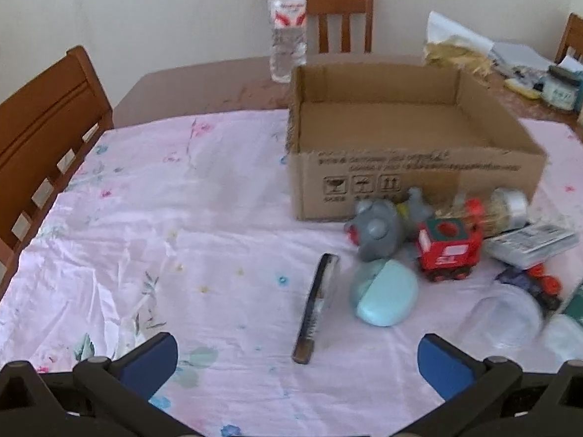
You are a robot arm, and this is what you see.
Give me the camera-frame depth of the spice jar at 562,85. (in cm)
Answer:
49.7 cm
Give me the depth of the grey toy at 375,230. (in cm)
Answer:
29.4 cm
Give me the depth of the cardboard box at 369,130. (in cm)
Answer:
44.4 cm
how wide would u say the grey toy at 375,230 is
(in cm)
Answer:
4.6 cm
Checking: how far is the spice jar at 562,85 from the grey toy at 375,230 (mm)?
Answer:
550 mm
